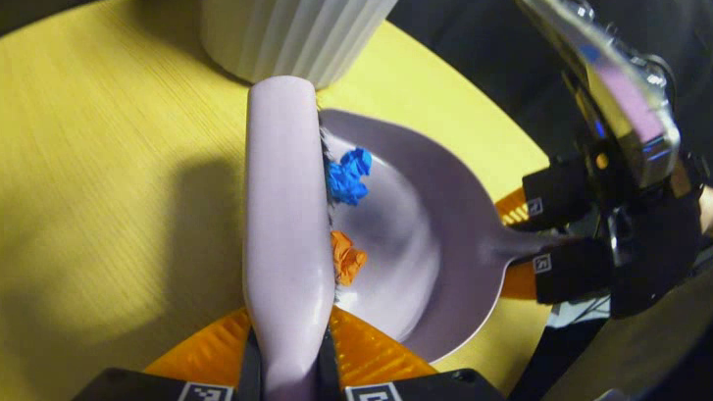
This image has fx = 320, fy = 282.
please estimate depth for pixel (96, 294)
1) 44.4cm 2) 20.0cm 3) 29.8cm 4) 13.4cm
4

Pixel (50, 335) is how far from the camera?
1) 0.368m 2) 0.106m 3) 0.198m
2

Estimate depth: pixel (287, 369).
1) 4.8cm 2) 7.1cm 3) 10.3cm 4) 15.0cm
3

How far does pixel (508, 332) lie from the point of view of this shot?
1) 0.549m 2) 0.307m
2

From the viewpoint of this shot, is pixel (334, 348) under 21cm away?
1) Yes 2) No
1

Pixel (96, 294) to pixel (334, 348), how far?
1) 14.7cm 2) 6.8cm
1

